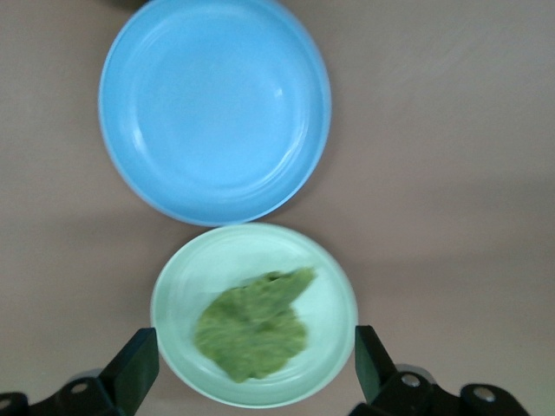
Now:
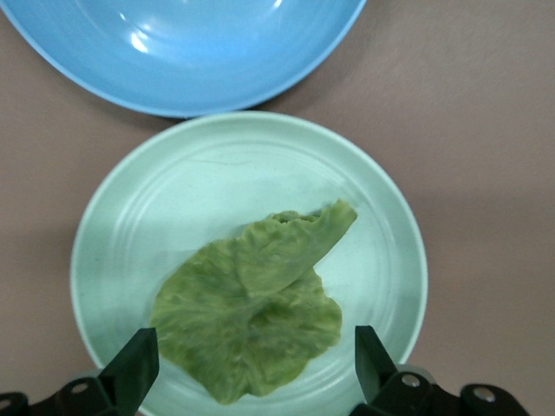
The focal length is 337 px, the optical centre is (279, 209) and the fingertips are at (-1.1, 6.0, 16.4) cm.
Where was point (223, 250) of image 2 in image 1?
[236, 294]
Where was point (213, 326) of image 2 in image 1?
[230, 337]
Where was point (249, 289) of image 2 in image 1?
[252, 317]
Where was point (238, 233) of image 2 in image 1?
[245, 283]
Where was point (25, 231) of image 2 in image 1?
[119, 282]
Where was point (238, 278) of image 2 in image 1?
[245, 311]
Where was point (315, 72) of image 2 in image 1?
[290, 198]
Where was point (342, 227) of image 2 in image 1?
[306, 283]
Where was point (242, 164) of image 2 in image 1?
[247, 244]
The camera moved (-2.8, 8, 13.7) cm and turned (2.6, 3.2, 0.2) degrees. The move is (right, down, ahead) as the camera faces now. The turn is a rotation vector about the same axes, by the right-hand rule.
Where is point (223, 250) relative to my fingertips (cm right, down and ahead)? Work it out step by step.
Same point in image 1: (236, 294)
Lens distortion: small
Corrected for the turn = (236, 294) rotated by (-2.6, -3.2, -0.2) degrees = (216, 311)
Disparity in y = 311 - 250 = 61 px
Pixels from centre = 311 - 209 = 102 px
Depth = (focal length * move down - pixels from centre * move ahead) / disparity = (337 * 8 - 102 * 13.7) / 61 = (2696 - 1397.4) / 61 = 1298.6 / 61 = 21.3 cm
Right of the camera = (x - centre x) * depth / focal length = (223 - 279) * 21.3 / 337 = -3.5 cm
Down from the camera = (y - centre y) * depth / focal length = (250 - 209) * 21.3 / 337 = 2.6 cm
Offset = (right, down, depth) - fingertips = (-3.5, 2.6, 21.3) - (-1.1, 6.0, 16.4) = (-2.4, -3.4, 4.9) cm
Between the fingers? no
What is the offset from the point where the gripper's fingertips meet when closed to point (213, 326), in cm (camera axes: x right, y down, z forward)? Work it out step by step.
Same point in image 1: (230, 337)
Lens distortion: small, but the parallax is too slight for a reliable depth
Depth by eye ≈ 21.2 cm
Right of the camera = (x - centre x) * depth / focal length = (213 - 279) * 21.2 / 337 = -4.2 cm
Down from the camera = (y - centre y) * depth / focal length = (326 - 209) * 21.2 / 337 = 7.4 cm
Offset = (right, down, depth) - fingertips = (-4.2, 7.4, 21.2) - (-1.1, 6.0, 16.4) = (-3.1, 1.4, 4.8) cm
Between the fingers? no
